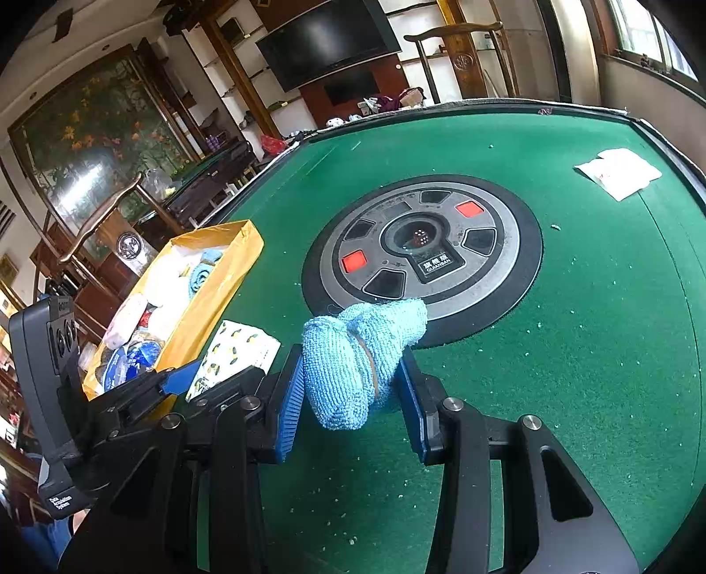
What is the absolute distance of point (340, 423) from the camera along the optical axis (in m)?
0.093

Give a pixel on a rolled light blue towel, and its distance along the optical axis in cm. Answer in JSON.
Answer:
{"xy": [358, 358], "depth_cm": 10.0}

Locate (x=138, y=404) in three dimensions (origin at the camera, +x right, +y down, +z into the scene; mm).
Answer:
(-148, 81, 135)

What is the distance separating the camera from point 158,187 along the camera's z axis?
143.3cm

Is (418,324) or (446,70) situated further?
(446,70)

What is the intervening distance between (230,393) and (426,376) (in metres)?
0.110

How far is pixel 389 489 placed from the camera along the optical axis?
0.373ft

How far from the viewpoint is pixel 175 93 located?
2.191 m

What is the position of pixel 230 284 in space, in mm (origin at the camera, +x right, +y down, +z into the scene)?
(-133, -5, 285)

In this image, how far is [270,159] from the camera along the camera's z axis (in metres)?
2.458

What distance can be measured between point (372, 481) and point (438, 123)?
537mm

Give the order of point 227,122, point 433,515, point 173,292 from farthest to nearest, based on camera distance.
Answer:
1. point 227,122
2. point 173,292
3. point 433,515

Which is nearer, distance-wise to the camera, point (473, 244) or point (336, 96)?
point (473, 244)

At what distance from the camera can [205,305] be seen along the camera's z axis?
0.832 feet

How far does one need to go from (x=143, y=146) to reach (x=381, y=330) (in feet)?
11.358

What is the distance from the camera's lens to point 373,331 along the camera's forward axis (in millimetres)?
103

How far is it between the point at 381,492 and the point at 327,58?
8.503ft

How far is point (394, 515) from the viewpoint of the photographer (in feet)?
0.335

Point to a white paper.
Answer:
(618,172)
